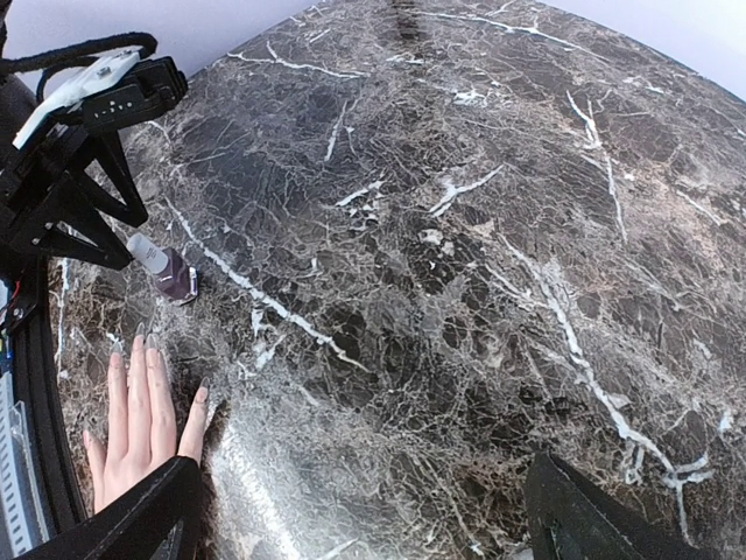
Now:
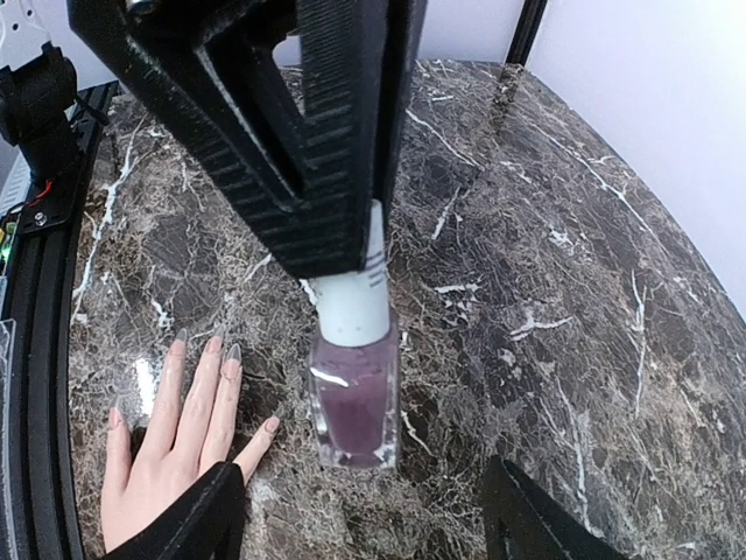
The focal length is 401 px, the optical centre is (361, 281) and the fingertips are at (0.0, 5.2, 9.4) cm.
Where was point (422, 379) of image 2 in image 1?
[340, 297]
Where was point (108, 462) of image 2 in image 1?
[94, 480]
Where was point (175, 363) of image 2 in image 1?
[115, 373]
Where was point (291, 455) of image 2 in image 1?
[234, 419]
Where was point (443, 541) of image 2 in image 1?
[409, 466]
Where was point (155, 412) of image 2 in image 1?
[110, 420]
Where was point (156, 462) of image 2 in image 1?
[116, 463]
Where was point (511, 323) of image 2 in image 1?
[428, 201]
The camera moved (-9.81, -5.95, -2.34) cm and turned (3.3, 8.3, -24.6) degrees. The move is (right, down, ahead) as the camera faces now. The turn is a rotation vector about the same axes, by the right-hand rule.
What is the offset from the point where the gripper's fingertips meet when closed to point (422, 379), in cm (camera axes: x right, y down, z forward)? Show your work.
Same point in image 1: (340, 297)
Lens distortion: small
Corrected for the turn = (340, 297) rotated by (-3.3, -8.3, 24.6) degrees = (273, 297)
Shift in x = 273 − 422 = -149 px
Pixels from centre = 273 − 361 = -88 px
Depth = (focal length × move right − pixels from centre × move ahead) ÷ shift = (401 × (-9.81) − (-88) × (-2.34)) ÷ (-149) = (-3933.81 − 205.92) ÷ (-149) = -4139.73 ÷ (-149) = 27.8 cm
Right of the camera ≈ 4.3 cm
Down from the camera ≈ 7.0 cm
Offset = (right, down, depth) − fingertips = (4.3, 7.0, 27.8) − (0.0, 5.2, 9.4) = (4.3, 1.8, 18.4) cm
Between the fingers? no
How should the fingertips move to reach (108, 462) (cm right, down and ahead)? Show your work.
Same point in image 1: (94, 480)
Lens distortion: too large to triangulate
Depth ≈ 19.5 cm
Right of the camera ≈ -15.6 cm
Down from the camera ≈ 11.1 cm
Offset = (right, down, depth) − fingertips = (-15.6, 11.1, 19.5) − (0.0, 5.2, 9.4) = (-15.6, 5.9, 10.1) cm
Between the fingers? no
